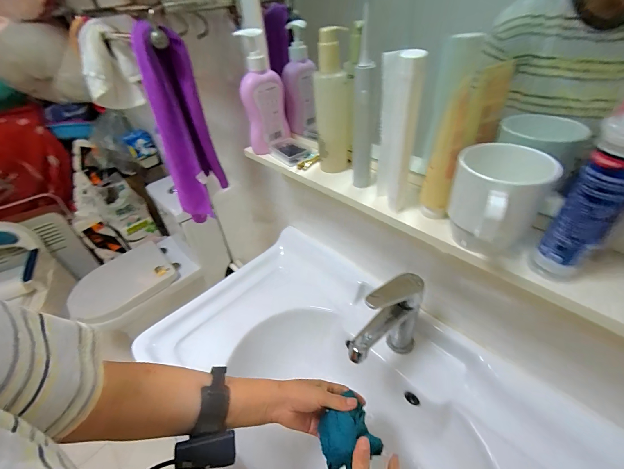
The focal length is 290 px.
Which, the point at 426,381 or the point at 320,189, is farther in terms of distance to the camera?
the point at 426,381

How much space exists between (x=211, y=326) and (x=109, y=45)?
2.425 feet

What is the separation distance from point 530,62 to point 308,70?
536 mm

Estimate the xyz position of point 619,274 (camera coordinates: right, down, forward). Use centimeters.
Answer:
(30.9, 4.0, 29.0)

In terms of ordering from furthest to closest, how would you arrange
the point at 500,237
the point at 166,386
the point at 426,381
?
the point at 426,381 → the point at 166,386 → the point at 500,237

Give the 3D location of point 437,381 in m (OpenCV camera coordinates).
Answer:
(0.232, 0.271, 0.532)

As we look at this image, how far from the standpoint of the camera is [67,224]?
6.046 feet

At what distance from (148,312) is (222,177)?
36.20 inches

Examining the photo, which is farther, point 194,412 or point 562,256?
point 194,412

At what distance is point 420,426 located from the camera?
0.533m

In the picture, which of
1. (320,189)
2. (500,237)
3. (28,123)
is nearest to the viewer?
(500,237)

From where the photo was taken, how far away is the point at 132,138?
153.6 cm

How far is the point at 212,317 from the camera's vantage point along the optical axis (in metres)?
0.702

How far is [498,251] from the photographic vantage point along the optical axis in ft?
1.044

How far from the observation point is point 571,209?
0.833ft

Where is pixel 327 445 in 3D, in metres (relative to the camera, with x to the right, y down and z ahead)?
(0.021, 0.294, 0.404)

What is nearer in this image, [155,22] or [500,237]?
[500,237]

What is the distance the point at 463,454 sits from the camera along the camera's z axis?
19.25 inches

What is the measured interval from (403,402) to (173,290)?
46.12 inches

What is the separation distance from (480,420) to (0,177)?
2.546 meters

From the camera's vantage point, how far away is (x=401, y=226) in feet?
1.241

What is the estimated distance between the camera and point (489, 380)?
50.3 centimetres

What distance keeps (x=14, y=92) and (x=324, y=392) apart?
8.058ft
